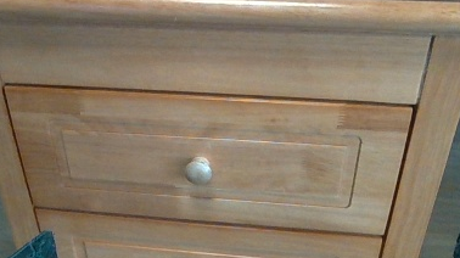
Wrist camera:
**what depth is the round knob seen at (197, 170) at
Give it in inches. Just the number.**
17.7

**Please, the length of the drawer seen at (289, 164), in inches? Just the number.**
14.4

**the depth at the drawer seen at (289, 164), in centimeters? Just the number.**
45.2

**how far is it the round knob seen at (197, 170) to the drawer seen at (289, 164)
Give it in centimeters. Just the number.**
8.5

